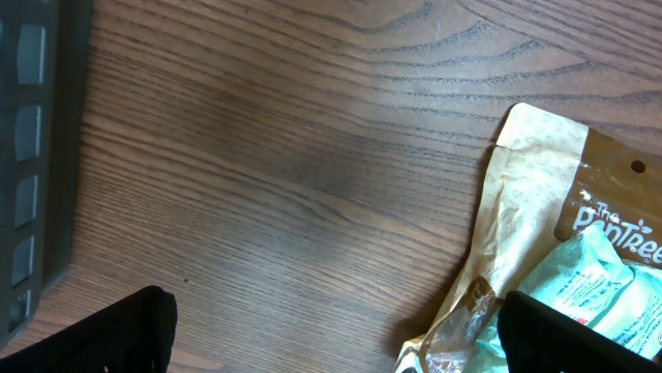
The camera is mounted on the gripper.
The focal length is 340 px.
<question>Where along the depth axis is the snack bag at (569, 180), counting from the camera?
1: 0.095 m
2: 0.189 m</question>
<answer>2</answer>
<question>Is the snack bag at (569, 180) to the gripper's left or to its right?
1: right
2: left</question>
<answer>1</answer>
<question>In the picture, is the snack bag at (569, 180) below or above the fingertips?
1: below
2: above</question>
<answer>2</answer>
